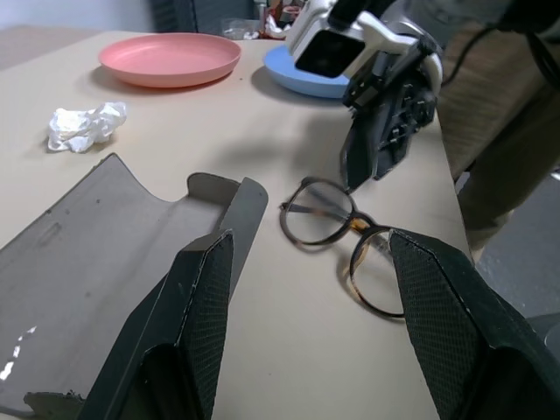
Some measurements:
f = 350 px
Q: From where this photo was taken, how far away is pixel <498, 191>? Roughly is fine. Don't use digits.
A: eighty-five centimetres
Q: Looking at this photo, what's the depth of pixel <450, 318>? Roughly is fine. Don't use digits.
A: seven centimetres
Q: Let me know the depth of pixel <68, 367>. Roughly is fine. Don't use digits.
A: sixteen centimetres
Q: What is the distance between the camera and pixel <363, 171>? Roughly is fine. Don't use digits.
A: twenty-four centimetres
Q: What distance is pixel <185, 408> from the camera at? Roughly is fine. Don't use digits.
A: six centimetres
